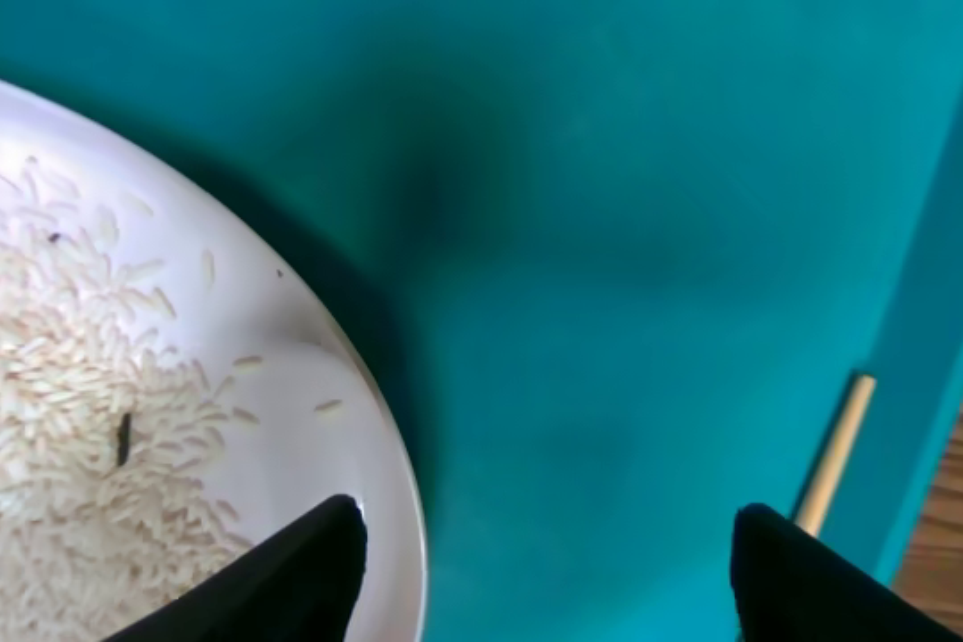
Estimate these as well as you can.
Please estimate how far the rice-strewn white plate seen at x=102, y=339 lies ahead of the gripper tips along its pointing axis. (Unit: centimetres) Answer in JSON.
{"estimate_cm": 3.1}
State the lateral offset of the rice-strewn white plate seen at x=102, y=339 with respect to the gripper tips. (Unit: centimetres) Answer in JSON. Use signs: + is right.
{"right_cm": -8.9}
